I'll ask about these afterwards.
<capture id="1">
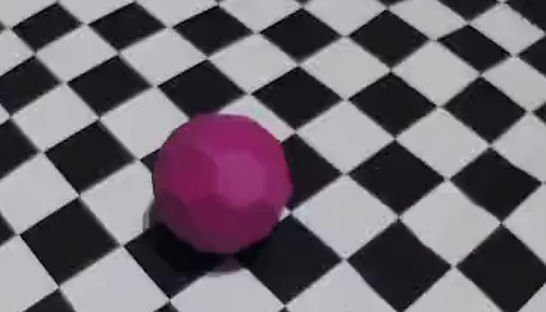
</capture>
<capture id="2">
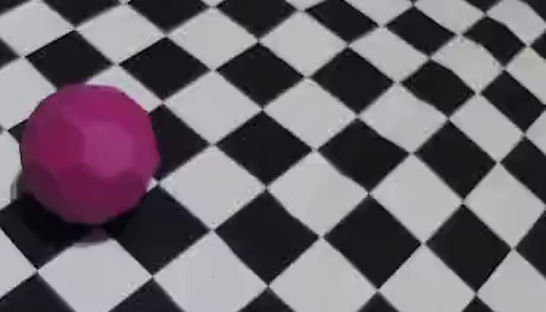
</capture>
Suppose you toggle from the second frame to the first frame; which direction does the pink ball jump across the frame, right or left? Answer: right
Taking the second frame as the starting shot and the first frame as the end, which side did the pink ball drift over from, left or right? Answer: left
